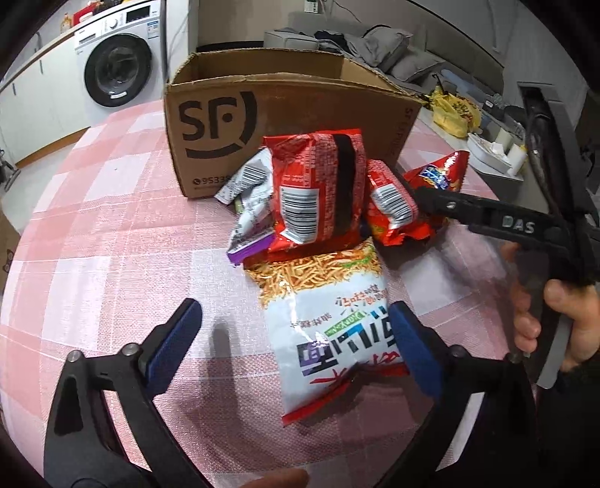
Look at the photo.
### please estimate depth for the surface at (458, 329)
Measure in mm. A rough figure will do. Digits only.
138

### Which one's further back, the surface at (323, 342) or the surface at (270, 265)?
surface at (270, 265)

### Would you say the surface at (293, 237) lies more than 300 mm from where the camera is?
Nope

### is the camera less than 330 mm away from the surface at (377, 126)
Yep

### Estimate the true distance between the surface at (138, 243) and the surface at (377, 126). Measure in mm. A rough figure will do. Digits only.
220

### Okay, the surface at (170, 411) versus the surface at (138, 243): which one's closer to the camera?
surface at (170, 411)

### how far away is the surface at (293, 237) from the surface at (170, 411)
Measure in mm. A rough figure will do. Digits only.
126

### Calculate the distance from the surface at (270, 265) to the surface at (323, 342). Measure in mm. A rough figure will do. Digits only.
53

